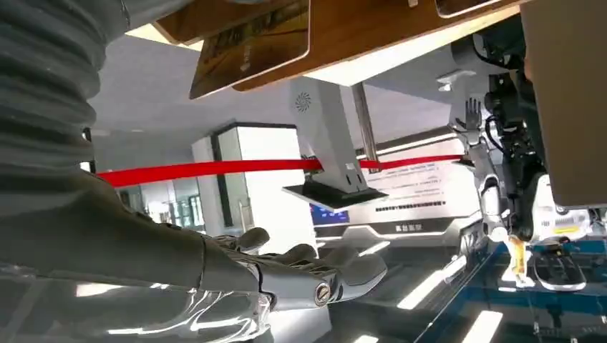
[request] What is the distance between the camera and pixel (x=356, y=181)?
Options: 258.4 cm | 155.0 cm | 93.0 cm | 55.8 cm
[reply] 155.0 cm
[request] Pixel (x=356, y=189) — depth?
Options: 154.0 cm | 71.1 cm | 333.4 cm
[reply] 154.0 cm
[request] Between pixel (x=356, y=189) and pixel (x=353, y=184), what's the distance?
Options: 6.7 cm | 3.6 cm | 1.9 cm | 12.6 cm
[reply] 3.6 cm
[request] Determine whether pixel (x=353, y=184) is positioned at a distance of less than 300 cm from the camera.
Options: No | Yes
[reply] Yes
